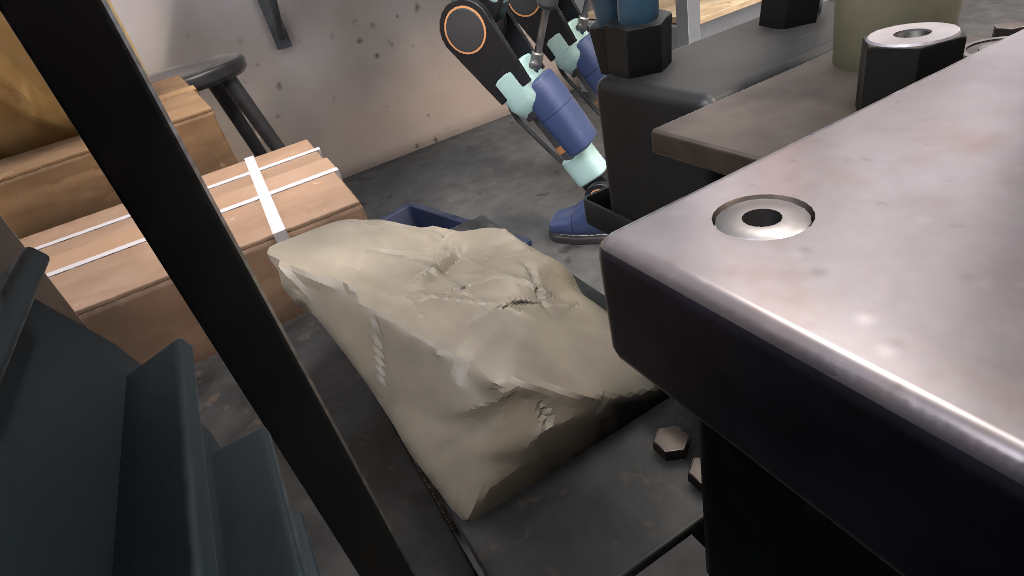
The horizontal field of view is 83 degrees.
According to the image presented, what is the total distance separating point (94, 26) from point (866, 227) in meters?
0.156

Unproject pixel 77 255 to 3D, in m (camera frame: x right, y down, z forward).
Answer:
(-0.378, -0.028, 0.506)

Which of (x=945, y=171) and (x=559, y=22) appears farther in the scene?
(x=559, y=22)

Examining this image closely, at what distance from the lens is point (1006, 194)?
0.115m

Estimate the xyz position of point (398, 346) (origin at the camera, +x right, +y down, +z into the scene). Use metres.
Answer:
(-0.053, 0.027, 0.270)

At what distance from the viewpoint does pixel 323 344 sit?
41.1cm

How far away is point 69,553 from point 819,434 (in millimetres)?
109

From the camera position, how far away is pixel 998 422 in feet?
0.244

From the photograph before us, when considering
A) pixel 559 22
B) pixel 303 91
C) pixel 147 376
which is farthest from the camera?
pixel 303 91

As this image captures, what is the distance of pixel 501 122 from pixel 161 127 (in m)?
1.907

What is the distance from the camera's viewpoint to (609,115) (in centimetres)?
35.8

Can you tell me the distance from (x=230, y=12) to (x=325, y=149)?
423mm

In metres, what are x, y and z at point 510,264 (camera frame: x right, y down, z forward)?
(-0.001, -0.012, 0.308)

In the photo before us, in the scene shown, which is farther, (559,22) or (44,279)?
(559,22)

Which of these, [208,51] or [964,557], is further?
[208,51]

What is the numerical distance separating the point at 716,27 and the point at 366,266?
156.4cm

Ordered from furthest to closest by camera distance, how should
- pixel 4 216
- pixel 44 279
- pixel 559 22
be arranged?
pixel 559 22
pixel 4 216
pixel 44 279

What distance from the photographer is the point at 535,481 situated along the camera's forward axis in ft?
0.826

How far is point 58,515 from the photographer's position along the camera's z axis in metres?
0.075

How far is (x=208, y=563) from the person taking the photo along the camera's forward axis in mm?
71

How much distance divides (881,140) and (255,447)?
0.166 m

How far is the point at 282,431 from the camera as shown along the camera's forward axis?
167mm

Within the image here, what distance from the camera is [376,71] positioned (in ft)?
5.729
